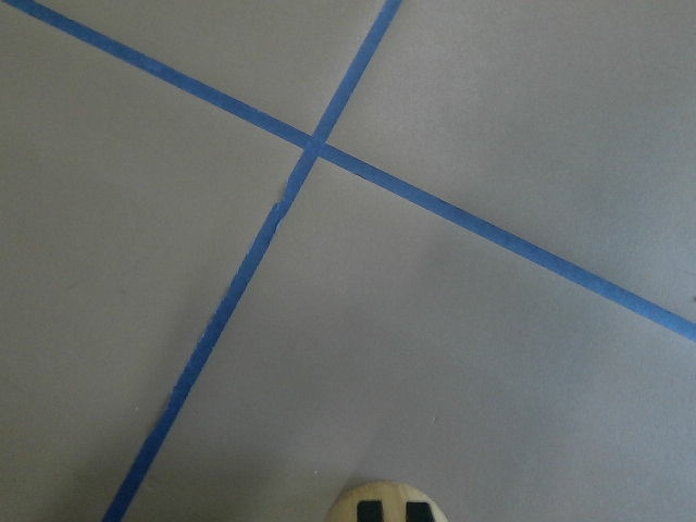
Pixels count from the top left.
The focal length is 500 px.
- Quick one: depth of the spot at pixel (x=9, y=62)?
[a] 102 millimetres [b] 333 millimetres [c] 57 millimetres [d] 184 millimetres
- b
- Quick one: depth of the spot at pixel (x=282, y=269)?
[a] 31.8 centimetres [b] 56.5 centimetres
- a
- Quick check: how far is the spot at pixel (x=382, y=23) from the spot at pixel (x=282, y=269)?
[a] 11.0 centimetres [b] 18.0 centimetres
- b
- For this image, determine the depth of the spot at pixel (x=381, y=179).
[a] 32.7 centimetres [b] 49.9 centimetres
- a
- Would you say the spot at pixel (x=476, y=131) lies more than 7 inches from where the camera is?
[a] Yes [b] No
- a
